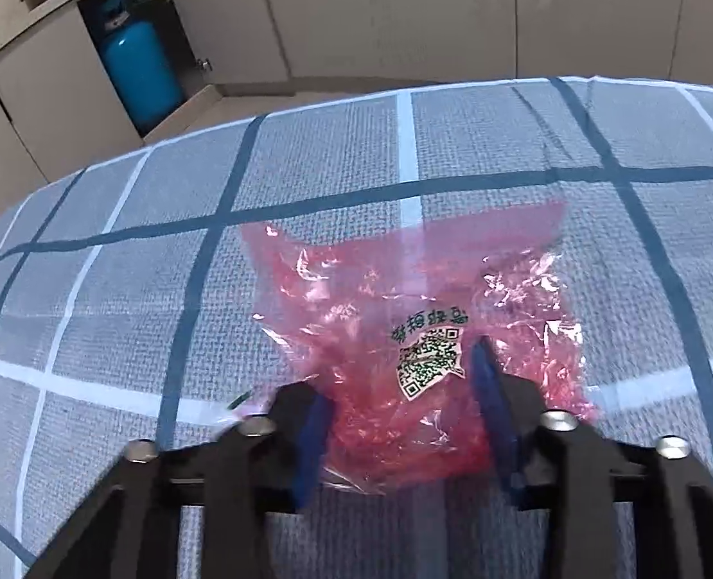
Query: Where along the depth axis is the crumpled pink plastic bag at pixel 420,336, counting from the camera? I need it in inches. Roughly is fine. Number only.
Result: 5
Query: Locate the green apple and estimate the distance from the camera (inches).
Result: not visible
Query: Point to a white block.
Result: white block not found
Query: I'm wondering how far the table at pixel 105,317 is from pixel 625,290. I need it in inches. Roughly is fine. Number only.
Result: 10
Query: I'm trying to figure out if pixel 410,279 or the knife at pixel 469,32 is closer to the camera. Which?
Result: not in this picture
